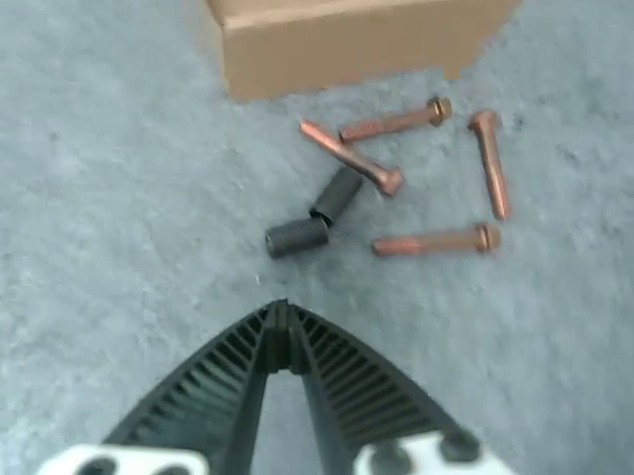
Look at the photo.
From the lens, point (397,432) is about 8.0 centimeters away.
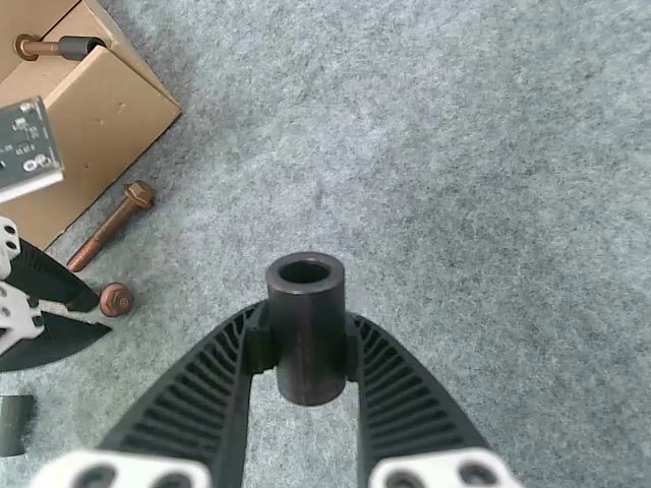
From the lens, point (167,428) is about 8.4 centimeters away.
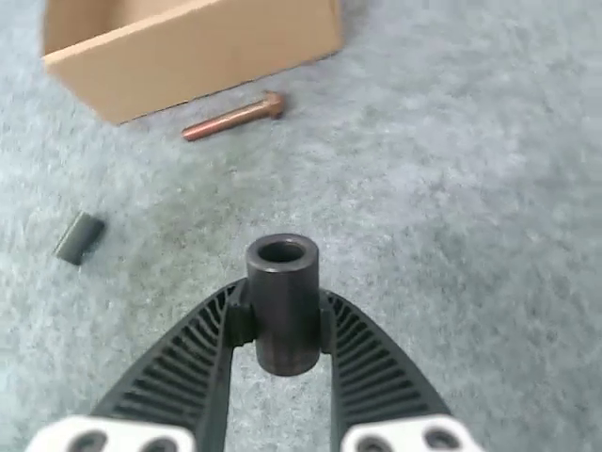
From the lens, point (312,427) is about 20.9 centimeters away.
